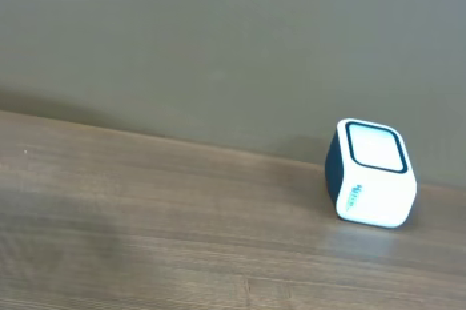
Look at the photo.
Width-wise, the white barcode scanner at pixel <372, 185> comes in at 11 centimetres.
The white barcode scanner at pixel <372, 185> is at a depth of 49 centimetres.
